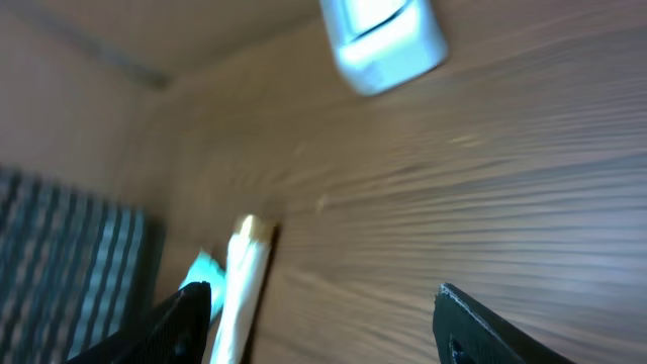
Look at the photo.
1. What lateral correction lines the TCP up with the white tube at column 248, row 249? Answer in a sentence.
It's 8.7 cm left.
2. What's the approach distance from the fingertips to the white tube at column 248, row 249? Tell me briefly.
24.5 cm.
